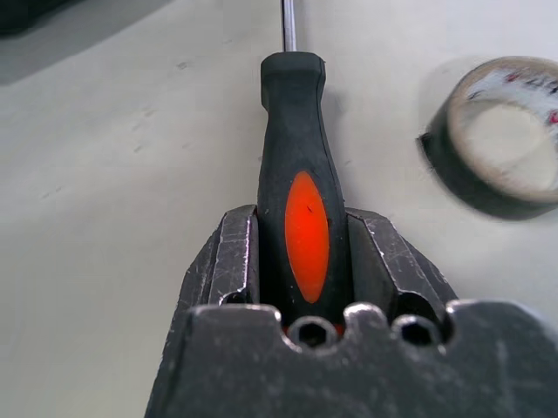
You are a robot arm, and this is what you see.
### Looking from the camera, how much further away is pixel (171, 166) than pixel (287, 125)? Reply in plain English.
Pixel (171, 166) sits 2.3 cm further back.

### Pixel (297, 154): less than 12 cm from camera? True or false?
True.

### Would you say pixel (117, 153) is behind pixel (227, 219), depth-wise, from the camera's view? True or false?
True.

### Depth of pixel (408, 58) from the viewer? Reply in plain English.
12.9 cm from the camera.

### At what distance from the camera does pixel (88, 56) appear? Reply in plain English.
Roughly 13.9 cm from the viewpoint.

